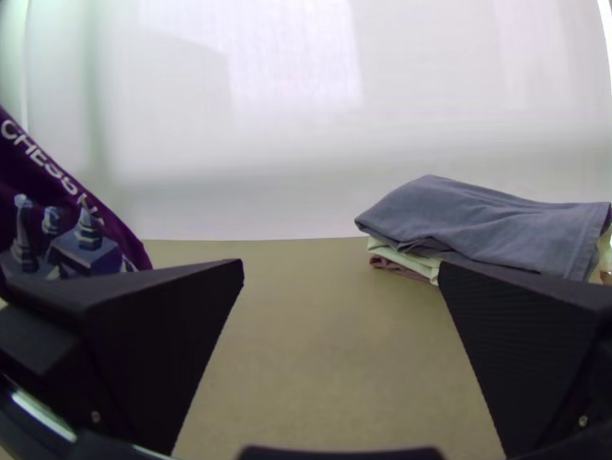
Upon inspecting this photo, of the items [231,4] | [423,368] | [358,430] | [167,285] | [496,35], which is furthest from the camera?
[231,4]

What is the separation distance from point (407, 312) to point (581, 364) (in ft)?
1.004

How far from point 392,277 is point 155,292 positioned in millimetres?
377

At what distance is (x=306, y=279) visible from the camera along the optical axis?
0.445 m

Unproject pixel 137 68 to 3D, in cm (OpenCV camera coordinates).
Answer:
(-45.8, -39.9, 66.6)

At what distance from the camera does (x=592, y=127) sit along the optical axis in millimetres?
452

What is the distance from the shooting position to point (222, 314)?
0.096 m

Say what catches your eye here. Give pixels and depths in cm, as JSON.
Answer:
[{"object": "folded blue-grey cloth", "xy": [490, 221], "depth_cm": 31.6}, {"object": "pale cloth", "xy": [407, 257], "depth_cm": 39.1}, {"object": "worktop", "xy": [316, 346], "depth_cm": 30.5}]

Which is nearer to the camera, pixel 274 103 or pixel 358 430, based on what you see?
pixel 358 430

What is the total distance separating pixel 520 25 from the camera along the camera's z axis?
0.427 metres

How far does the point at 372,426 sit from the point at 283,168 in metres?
0.546

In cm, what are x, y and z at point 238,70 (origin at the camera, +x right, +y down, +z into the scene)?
(-15.3, -33.6, 61.0)

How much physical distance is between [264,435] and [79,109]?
102.3cm

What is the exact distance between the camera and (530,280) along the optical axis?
0.195 ft

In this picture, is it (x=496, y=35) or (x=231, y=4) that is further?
(x=231, y=4)

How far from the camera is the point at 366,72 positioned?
0.550 meters

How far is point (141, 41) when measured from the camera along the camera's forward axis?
63.7cm

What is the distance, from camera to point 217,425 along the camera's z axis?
0.216m
